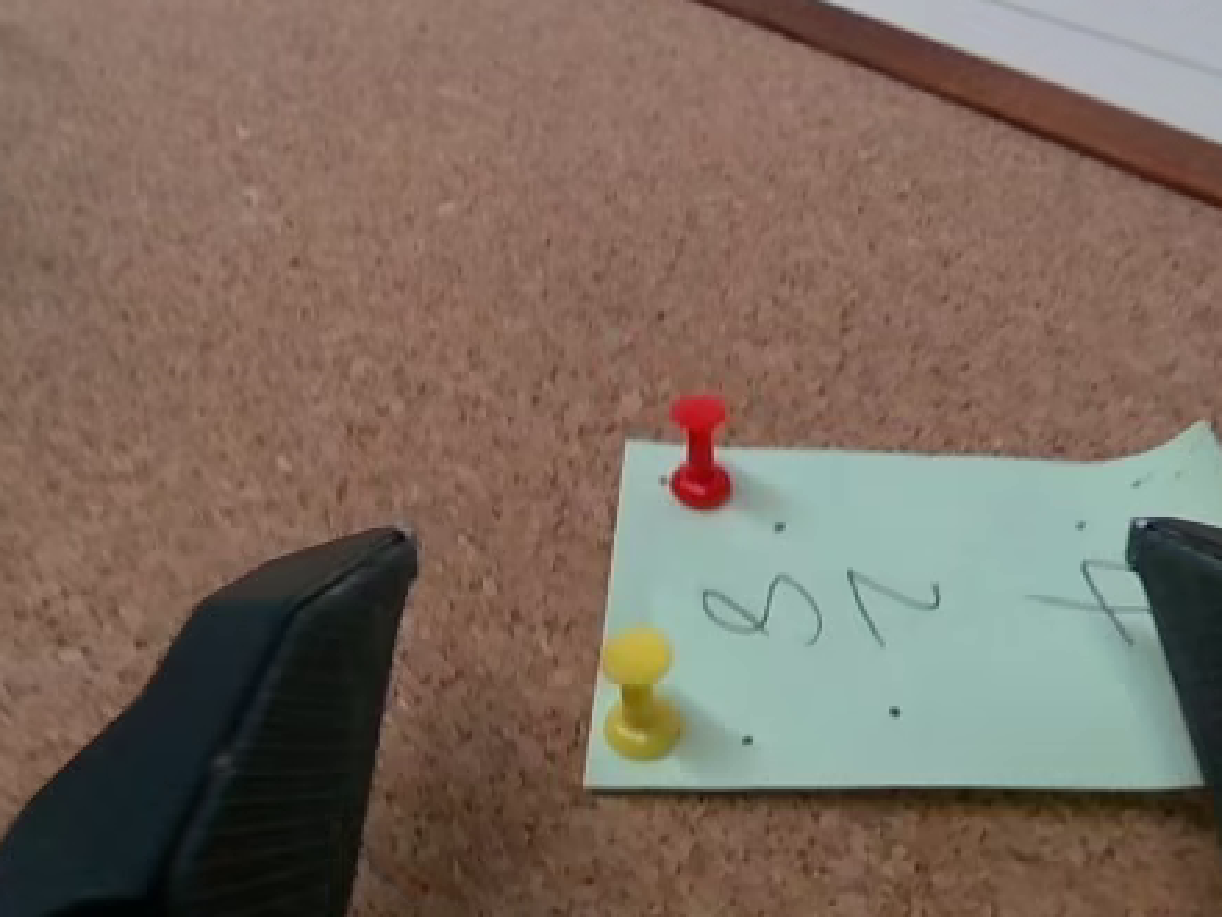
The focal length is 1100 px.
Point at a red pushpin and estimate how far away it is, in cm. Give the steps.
Pixel: (698, 448)
Edge pixels: (701, 395), (701, 509)
Size in pixels = 509 - 395 = 114 px
Real size ~ 1.4 cm
Distance = focal length * real size / size in pixels = 1100 * 1.4 / 114 = 13.5 cm
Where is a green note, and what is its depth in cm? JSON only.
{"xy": [928, 615], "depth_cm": 12.1}
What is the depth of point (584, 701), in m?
0.11
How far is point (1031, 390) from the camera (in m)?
0.15
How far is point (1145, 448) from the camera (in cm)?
14.1
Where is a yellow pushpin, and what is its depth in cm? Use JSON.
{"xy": [640, 693], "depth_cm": 10.4}
